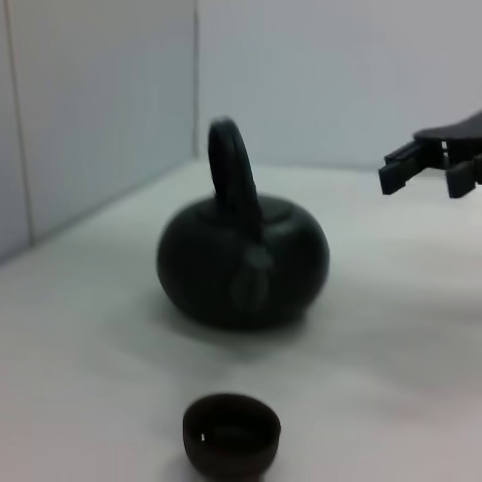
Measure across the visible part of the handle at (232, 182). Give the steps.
Physical size ≈ 8.2 cm
Edge pixels: (218, 119), (245, 233)
Apparent size = √((245 - 218)² + (233 - 119)²) = 117 px
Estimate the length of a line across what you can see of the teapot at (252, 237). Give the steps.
Physical size ≈ 11.4 cm
Edge pixels: (186, 207), (327, 271)
Apparent size = √((327 - 186)² + (271 - 207)²) = 155 px
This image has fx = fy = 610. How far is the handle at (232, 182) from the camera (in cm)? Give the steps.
Depth = focal length × physical size / apparent size = 610 × 8.2 / 117 = 42.8 cm
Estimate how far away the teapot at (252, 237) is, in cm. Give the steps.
Depth = focal length × physical size / apparent size = 610 × 11.4 / 155 = 44.9 cm
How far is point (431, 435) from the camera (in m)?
0.349
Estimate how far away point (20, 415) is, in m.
0.378
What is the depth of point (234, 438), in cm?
34.4
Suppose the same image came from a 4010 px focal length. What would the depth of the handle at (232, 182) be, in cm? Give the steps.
Depth = focal length × physical size / apparent size = 4010 × 8.2 / 117 = 281.0 cm
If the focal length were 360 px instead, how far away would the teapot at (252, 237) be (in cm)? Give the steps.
Depth = focal length × physical size / apparent size = 360 × 11.4 / 155 = 26.5 cm
